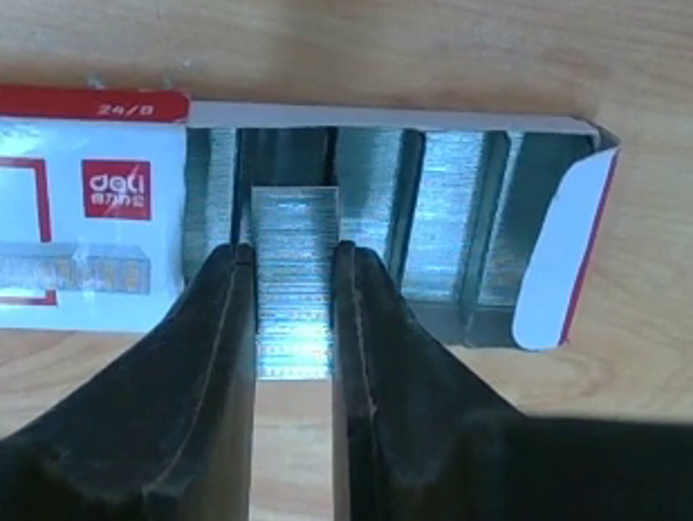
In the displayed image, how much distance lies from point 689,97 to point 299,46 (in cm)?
6.1

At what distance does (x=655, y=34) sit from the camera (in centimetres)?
14.3

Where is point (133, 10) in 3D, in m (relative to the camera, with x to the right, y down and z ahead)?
(-0.031, -0.036, 0.135)

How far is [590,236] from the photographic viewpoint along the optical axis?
0.155 metres

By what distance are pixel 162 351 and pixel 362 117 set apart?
58mm

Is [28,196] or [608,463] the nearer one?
[608,463]

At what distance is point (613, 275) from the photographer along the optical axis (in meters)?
0.169

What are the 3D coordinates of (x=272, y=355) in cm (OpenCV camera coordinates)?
(-1.2, 1.4, 15.2)

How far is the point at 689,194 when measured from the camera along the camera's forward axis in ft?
0.524

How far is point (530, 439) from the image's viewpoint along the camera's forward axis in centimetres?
3.5

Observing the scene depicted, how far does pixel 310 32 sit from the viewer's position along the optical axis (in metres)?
0.139

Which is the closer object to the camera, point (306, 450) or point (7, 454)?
point (7, 454)

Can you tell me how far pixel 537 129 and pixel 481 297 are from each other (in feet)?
0.096

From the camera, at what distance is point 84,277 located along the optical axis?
14.6 centimetres

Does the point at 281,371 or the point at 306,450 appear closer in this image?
the point at 281,371

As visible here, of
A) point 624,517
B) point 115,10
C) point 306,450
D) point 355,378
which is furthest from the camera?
point 306,450

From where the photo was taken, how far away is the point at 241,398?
0.351 ft

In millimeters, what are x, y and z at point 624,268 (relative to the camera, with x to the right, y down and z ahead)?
(47, 1, 168)

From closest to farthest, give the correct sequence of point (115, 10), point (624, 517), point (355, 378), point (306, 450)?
point (624, 517), point (355, 378), point (115, 10), point (306, 450)

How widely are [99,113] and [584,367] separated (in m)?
0.099

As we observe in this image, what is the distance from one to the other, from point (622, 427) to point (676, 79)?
0.403 feet

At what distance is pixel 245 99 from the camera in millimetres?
145

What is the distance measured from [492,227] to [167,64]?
2.19 inches
